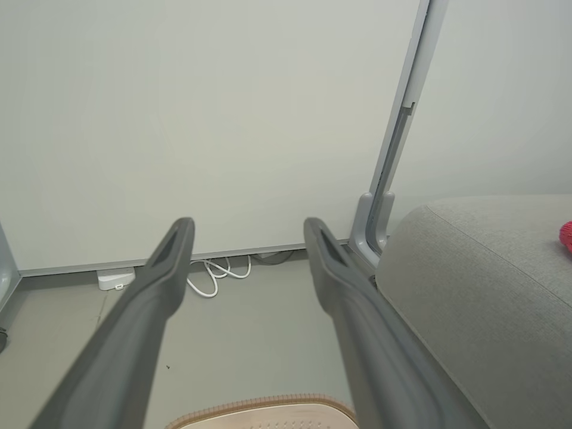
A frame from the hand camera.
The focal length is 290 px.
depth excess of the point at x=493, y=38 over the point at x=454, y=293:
25.4 cm.
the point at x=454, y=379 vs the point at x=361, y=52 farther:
The point at x=361, y=52.
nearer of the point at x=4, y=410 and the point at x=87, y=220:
The point at x=4, y=410.
